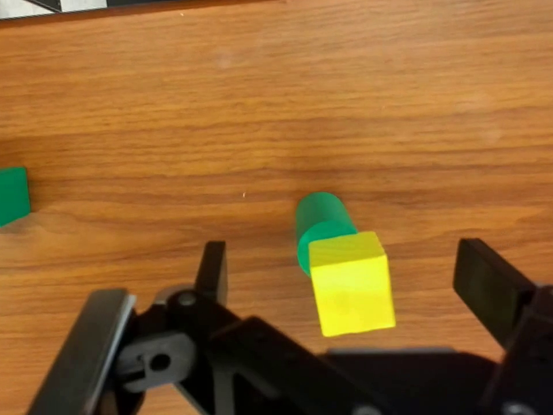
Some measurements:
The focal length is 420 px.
**Question:** Work out how far the yellow cube at 355,294 is from the camera's viewpoint.
A. 0.34 metres
B. 0.17 metres
C. 0.67 metres
D. 0.09 metres
**Answer:** B

**Question:** pixel 441,389 or pixel 173,207 nearer to camera
A. pixel 441,389
B. pixel 173,207
**Answer:** A

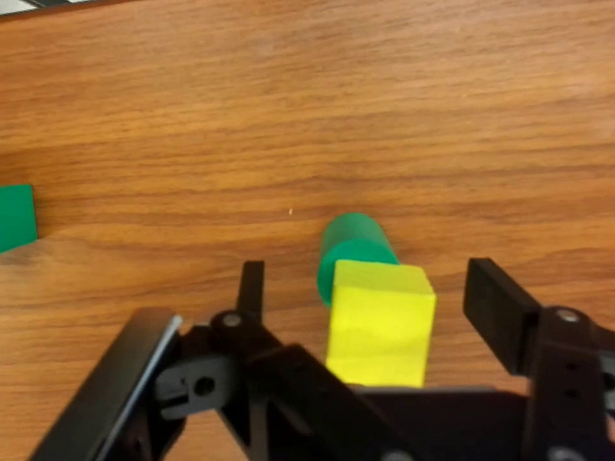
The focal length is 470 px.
**Question:** Work out how far the upright green cylinder at 353,239 is from the camera's viewpoint.
A. 0.35 metres
B. 0.18 metres
C. 0.09 metres
D. 0.04 metres
**Answer:** B

**Question:** pixel 70,228 or the yellow cube at 381,326 nearer to camera
A. the yellow cube at 381,326
B. pixel 70,228
**Answer:** A

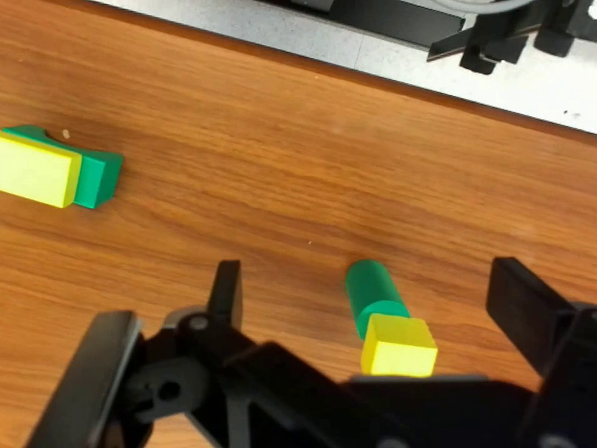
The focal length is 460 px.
**Question:** Work out how far the upright green cylinder at 371,287 is from the camera's viewpoint.
A. 0.27 metres
B. 0.06 metres
C. 0.13 metres
D. 0.57 metres
**Answer:** A

**Question:** pixel 313,127 or the yellow cube at 402,349 nearer to camera
A. pixel 313,127
B. the yellow cube at 402,349
**Answer:** B

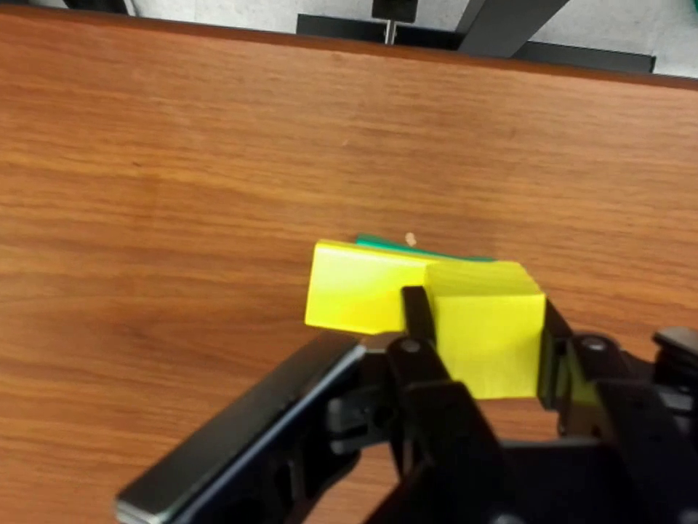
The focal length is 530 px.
**Question:** Work out how far the yellow cube at 491,346 is from the camera's viewpoint.
A. 0.14 metres
B. 0.29 metres
C. 0.59 metres
**Answer:** A

**Question:** pixel 630,145 or pixel 315,280 nearer to camera
A. pixel 315,280
B. pixel 630,145
**Answer:** A

